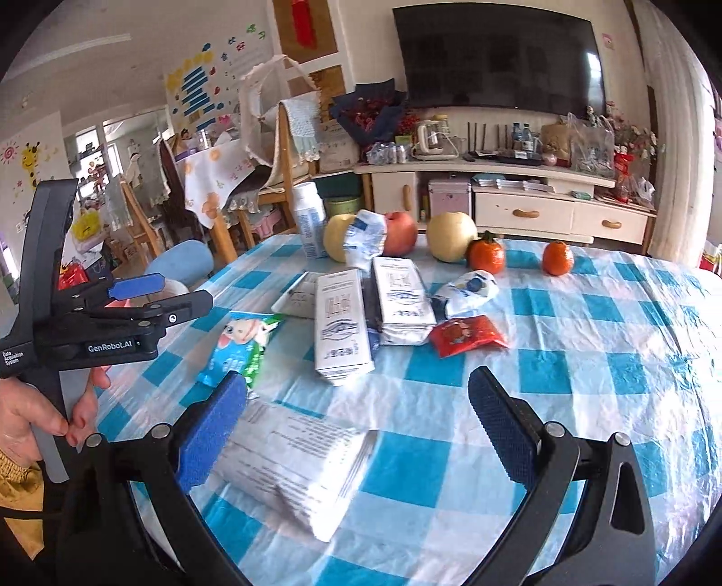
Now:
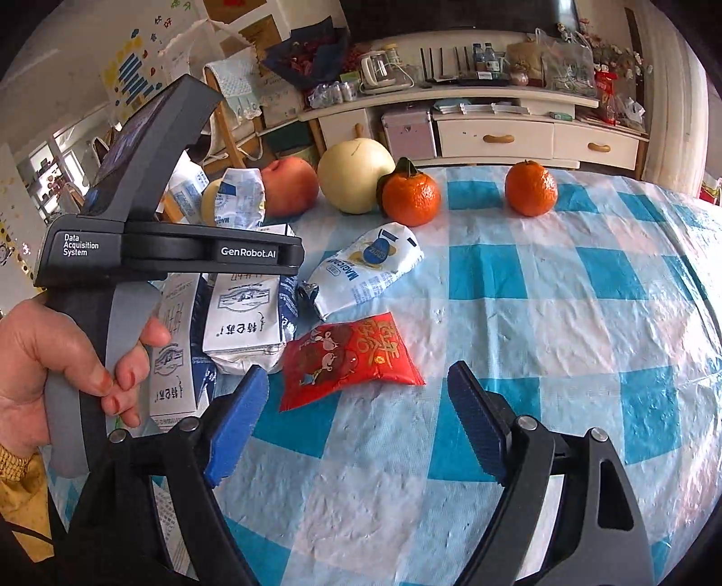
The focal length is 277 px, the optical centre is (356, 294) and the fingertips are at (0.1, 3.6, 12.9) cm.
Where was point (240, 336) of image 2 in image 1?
[408, 317]
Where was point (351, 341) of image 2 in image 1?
[476, 324]
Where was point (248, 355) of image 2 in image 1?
[411, 330]
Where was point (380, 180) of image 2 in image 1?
[470, 243]
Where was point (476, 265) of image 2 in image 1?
[527, 299]
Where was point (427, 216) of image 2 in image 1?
[498, 269]
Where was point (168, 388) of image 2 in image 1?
[341, 348]
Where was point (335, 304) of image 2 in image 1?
[456, 309]
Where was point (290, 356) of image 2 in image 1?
[438, 332]
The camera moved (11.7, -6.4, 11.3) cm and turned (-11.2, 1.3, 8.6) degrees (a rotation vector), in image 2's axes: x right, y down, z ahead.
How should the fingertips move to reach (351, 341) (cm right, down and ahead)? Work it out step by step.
Same point in image 1: (476, 324)
Lens distortion: too large to triangulate
Estimated depth ≈ 14.8 cm
Right of the camera = (x - centre x) · depth / focal length = (351 - 356) · 14.8 / 277 = -0.3 cm
Down from the camera = (y - centre y) · depth / focal length = (341 - 294) · 14.8 / 277 = 2.5 cm
Offset = (right, down, depth) - fingertips = (-0.3, 2.5, 14.8) - (0.1, 3.6, 12.9) = (-0.4, -1.1, 1.9) cm
Would the fingertips close on that exact spot? no
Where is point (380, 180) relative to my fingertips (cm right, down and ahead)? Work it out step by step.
Same point in image 1: (470, 243)
Lens distortion: too large to triangulate
Estimated depth ≈ 24.0 cm
Right of the camera ≈ 2.2 cm
Down from the camera ≈ -10.5 cm
Offset = (right, down, depth) - fingertips = (2.2, -10.5, 24.0) - (0.1, 3.6, 12.9) = (2.1, -14.1, 11.1) cm
Would the fingertips close on that exact spot? no
